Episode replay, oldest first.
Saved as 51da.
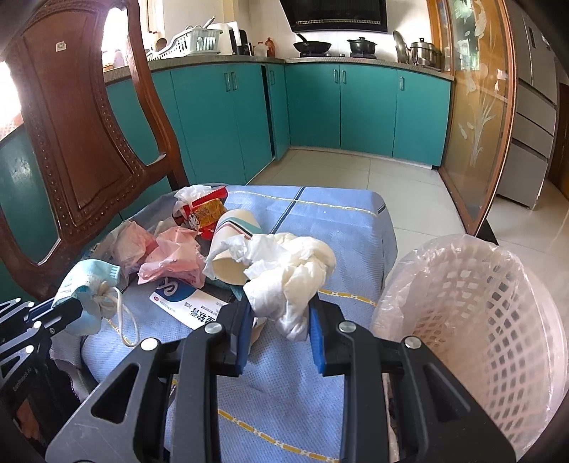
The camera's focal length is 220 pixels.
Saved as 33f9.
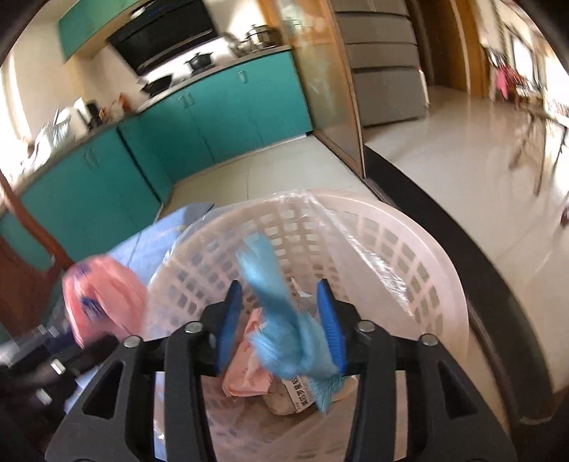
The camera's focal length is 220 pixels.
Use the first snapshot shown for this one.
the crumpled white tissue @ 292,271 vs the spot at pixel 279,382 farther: The spot at pixel 279,382.
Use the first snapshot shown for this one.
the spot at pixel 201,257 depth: 20.9 cm.
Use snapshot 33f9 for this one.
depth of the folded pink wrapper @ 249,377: 20.6 cm.
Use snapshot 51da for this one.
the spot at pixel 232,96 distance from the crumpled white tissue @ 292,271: 110.3 cm.
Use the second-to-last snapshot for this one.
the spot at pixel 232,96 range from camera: 92.3 cm.
